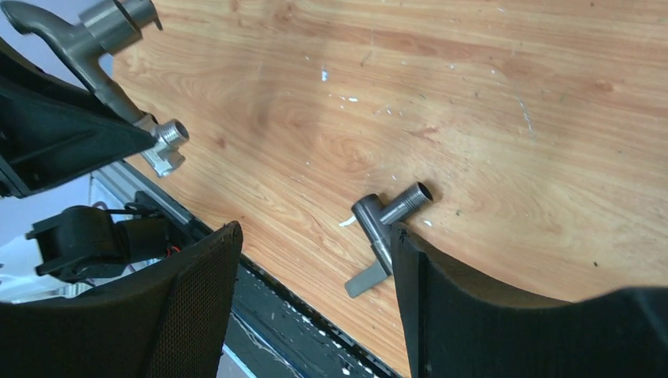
The depth at the faucet at (107, 31) is 21.7cm.
Lining my fingers up with the faucet at (107, 31) takes a sideways move of 13.9cm left.
